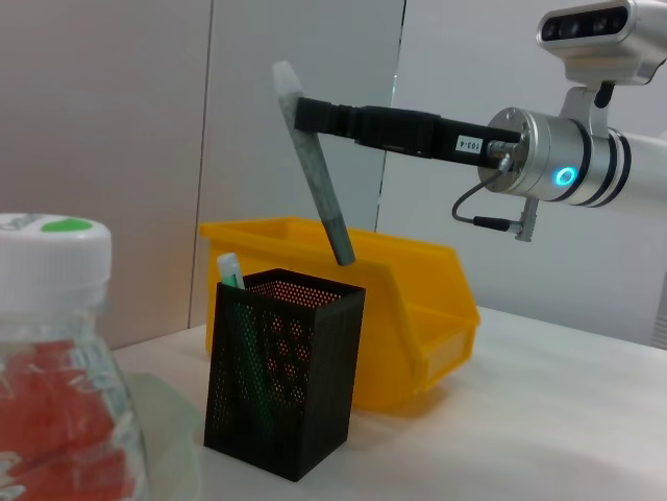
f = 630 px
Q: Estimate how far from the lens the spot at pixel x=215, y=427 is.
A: I'd estimate 16.1 inches.
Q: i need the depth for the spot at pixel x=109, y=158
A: Roughly 20.5 inches.
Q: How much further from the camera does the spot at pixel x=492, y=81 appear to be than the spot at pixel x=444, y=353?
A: I'd say 15.0 inches.
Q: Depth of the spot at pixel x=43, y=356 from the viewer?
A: It's 5.5 inches away.
